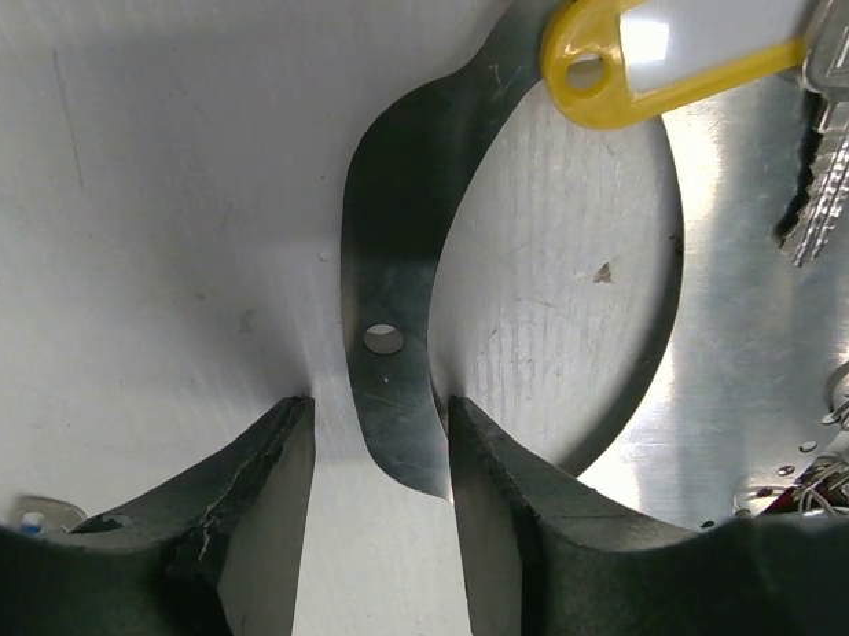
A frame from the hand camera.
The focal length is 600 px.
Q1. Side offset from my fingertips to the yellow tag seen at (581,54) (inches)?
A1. right: 1.3

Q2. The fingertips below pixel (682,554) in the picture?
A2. no

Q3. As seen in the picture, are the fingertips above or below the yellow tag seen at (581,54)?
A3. below

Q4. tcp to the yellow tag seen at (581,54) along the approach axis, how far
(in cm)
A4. 1.2

